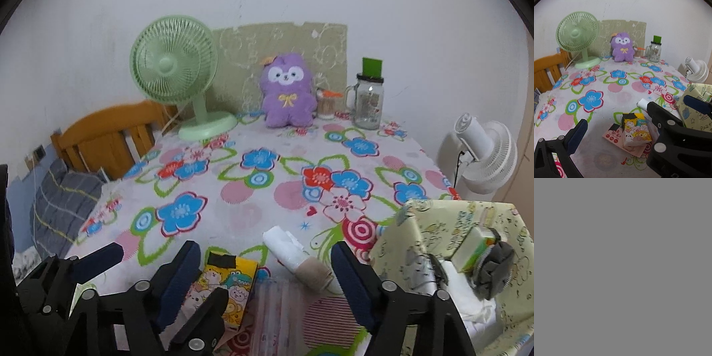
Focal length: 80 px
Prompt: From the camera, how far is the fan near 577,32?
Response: 27.1 cm

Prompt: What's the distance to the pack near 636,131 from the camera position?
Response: 14.2 cm

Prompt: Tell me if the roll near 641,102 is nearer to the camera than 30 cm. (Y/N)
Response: Y

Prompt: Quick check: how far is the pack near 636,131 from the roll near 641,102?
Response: 9.4 cm

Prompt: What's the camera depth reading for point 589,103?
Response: 23.7 cm

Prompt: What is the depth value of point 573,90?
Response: 28.3 cm

